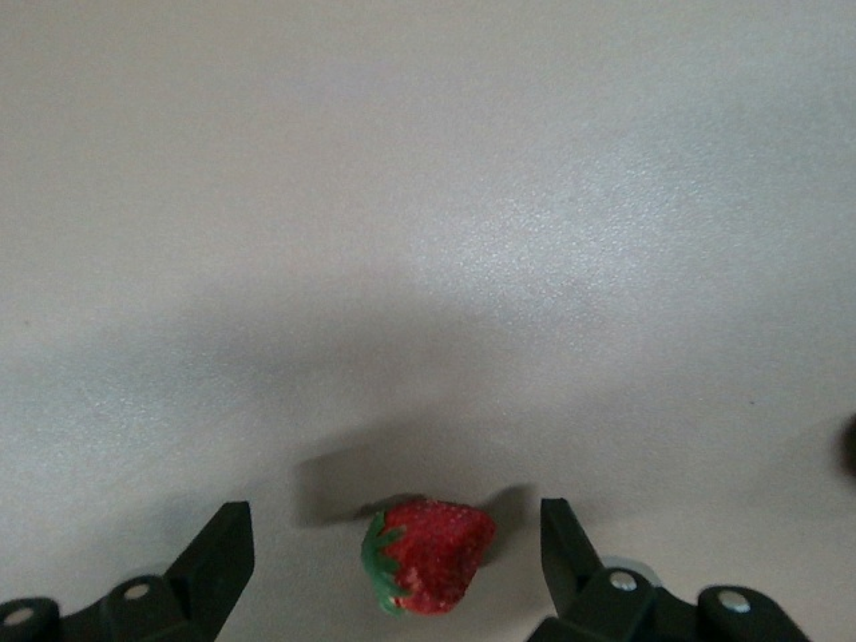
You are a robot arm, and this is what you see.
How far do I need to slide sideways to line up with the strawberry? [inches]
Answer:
0.3 right
